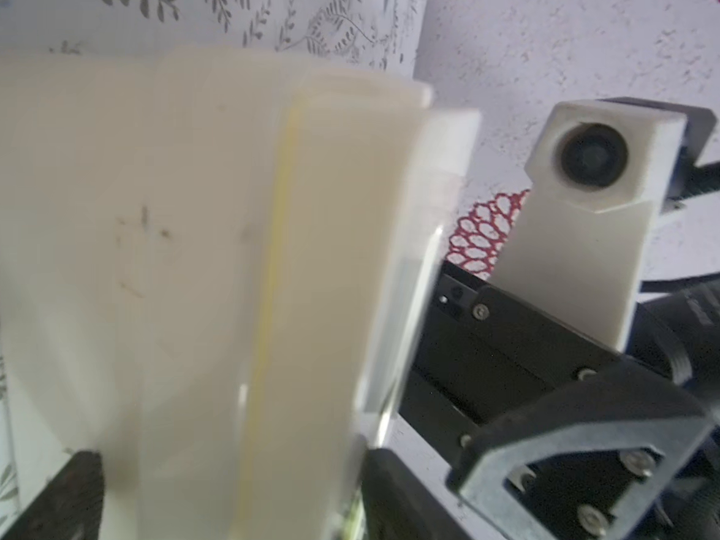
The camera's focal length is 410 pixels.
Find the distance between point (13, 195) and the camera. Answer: about 0.068 meters
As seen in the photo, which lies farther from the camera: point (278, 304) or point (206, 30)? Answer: point (206, 30)
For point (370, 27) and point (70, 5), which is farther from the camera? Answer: point (370, 27)
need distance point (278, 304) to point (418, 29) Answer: about 0.458 meters
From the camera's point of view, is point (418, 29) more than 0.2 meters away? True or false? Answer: true
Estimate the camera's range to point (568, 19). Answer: about 0.465 meters
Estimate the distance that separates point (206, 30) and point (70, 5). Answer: about 0.056 meters
